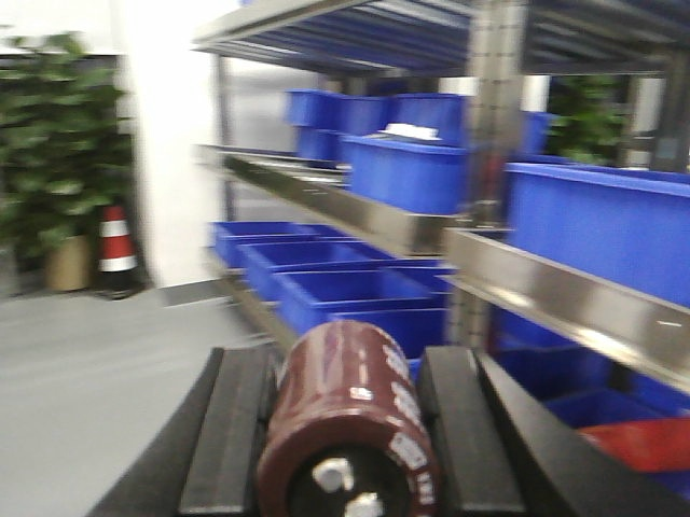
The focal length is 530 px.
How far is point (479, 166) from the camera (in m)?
1.058
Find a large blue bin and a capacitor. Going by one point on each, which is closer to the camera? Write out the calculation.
Large blue bin: pixel (334, 285), depth ≈ 203.9 cm
Capacitor: pixel (348, 452), depth ≈ 8.8 cm
Comparison: 8.8 < 203.9
Answer: capacitor
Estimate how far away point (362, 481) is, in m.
0.087
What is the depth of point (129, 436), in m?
1.912
